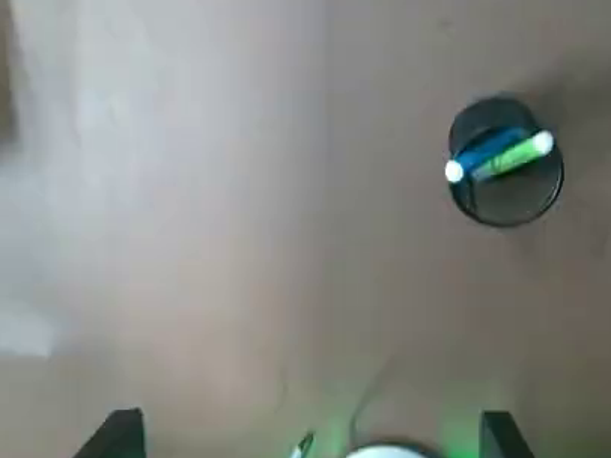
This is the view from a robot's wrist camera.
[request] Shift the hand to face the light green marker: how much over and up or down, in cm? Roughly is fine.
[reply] I'd say 15 centimeters to the right and 7 centimeters up.
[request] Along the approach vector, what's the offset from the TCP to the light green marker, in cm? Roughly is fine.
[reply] 30 centimeters from the fingertips.
